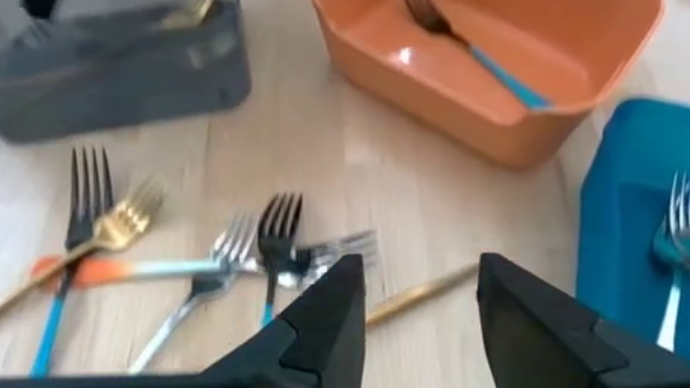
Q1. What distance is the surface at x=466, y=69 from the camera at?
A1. 36.7 centimetres

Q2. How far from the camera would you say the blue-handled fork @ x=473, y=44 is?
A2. 37.6 centimetres

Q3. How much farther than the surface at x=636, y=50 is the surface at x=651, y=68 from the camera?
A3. 9.3 centimetres

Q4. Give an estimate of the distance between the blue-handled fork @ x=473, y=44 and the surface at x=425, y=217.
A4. 15.5 centimetres

